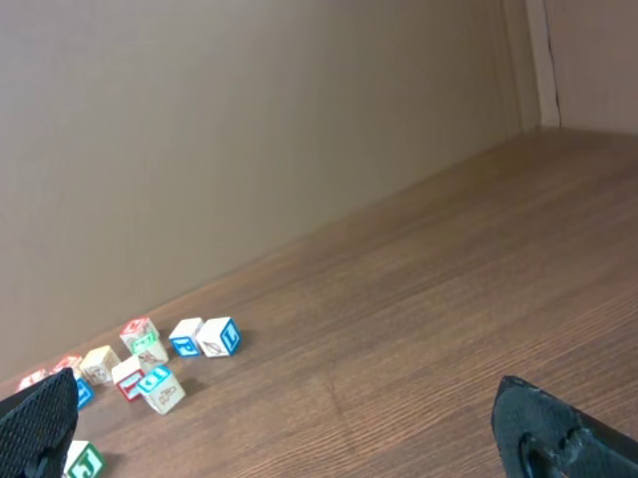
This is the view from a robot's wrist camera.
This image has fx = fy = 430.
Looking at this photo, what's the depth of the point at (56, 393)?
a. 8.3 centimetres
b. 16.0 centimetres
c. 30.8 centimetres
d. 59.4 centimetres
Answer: a
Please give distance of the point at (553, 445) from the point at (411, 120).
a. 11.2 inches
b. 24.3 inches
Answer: b
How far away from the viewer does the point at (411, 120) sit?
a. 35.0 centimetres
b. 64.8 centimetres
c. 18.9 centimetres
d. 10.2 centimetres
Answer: b
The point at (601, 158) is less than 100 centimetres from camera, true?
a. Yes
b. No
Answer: a
